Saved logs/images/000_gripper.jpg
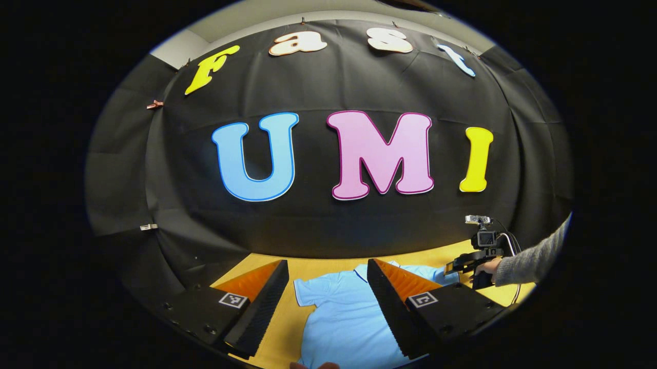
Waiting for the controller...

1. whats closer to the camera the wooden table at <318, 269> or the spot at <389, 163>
spot at <389, 163>
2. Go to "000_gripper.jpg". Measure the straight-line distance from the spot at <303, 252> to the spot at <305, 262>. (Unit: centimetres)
5.6
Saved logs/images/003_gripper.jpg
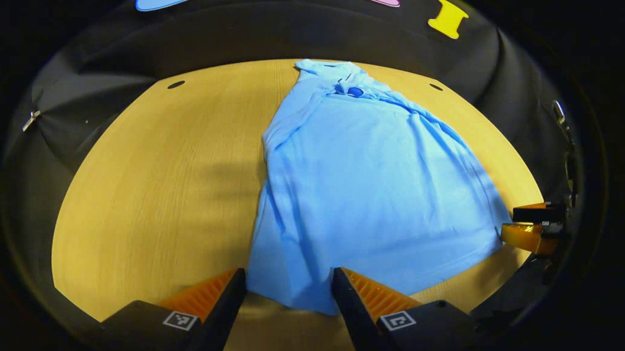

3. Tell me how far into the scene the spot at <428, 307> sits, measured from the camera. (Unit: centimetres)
5.7
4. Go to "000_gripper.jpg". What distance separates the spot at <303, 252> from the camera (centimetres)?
61.5
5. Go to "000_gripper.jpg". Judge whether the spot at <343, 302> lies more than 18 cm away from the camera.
Yes
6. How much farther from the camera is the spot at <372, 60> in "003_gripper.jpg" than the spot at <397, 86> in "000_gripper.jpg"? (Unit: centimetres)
9.7
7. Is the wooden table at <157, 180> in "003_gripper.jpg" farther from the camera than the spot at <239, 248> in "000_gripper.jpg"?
No
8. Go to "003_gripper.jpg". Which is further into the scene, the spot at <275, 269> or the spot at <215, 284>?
spot at <275, 269>
